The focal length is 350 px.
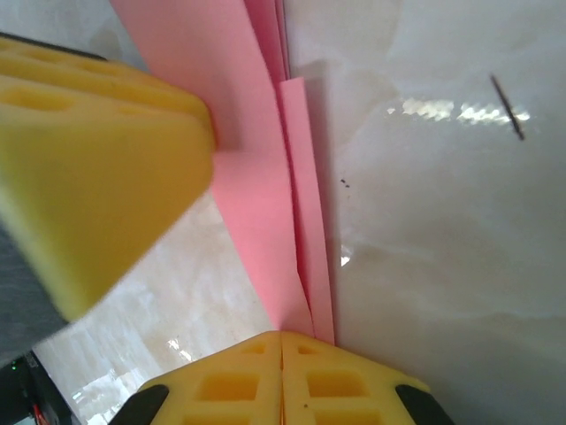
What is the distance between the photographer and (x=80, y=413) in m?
0.289

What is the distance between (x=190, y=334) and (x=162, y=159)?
0.084 metres

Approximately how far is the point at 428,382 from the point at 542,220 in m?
0.038

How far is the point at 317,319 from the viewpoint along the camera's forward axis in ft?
0.269

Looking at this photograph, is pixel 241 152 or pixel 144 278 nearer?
pixel 241 152

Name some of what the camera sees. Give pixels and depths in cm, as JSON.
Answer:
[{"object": "paper", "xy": [256, 195], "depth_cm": 8.4}]

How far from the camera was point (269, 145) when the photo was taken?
77mm

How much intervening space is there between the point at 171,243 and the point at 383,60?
0.301 feet

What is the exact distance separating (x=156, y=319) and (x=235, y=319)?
0.181ft

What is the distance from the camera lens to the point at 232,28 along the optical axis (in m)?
0.074

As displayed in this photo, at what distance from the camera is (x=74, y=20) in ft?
0.432

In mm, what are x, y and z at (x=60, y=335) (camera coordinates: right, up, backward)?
(-173, -92, -267)

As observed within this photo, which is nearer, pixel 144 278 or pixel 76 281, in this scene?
pixel 76 281

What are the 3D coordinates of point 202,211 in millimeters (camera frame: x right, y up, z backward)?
(-24, 2, -105)

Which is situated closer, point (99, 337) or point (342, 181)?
point (342, 181)

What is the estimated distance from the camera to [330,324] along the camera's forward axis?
0.263ft

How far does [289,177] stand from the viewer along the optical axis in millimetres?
76

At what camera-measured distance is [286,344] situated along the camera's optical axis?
8.0 centimetres
